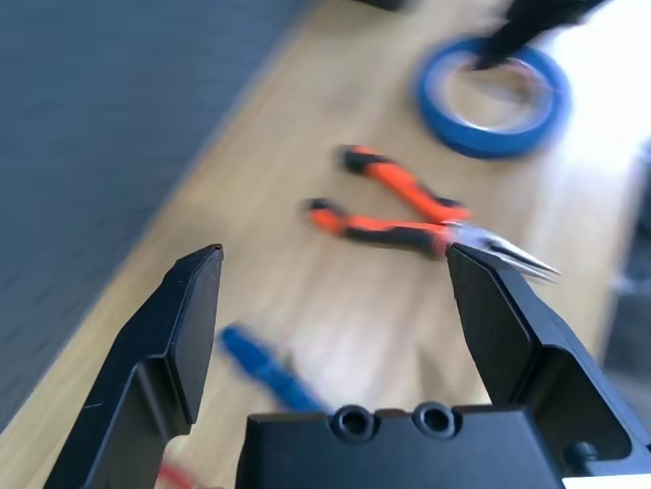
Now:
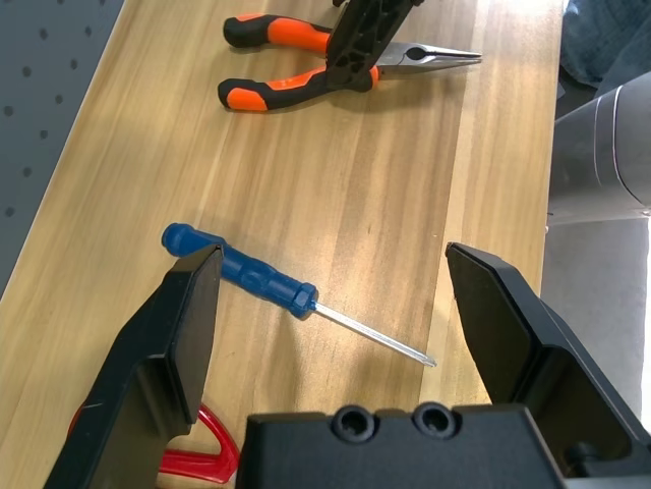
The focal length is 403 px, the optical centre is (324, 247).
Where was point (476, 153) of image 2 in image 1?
hidden
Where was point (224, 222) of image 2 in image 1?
[276, 328]
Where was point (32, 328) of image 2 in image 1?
[80, 386]
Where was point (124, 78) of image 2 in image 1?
[222, 175]
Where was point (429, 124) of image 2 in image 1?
hidden
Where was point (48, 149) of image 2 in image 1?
[142, 226]
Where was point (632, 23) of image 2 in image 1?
out of view
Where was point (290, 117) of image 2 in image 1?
[359, 245]
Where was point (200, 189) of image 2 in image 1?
[262, 293]
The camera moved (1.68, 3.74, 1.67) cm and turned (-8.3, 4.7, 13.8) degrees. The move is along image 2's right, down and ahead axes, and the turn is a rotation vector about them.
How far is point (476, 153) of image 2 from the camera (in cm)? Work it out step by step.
In image 1: hidden, so can't triangulate
Estimated depth ≈ 23.8 cm
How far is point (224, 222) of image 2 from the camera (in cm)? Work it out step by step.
In image 1: (276, 328)
Lens distortion: small
Corrected for the turn = (276, 328) rotated by (8.3, -4.7, -13.8) degrees = (257, 283)
Parallax in y = 283 - 222 = 61 px
Pixels from centre = 283 - 247 = 36 px
Depth = (focal length × move down - pixels from centre × move ahead) / parallax = (403 × 3.74 - 36 × 1.67) / 61 = (1507.22 - 60.12) / 61 = 1447.1 / 61 = 23.7 cm
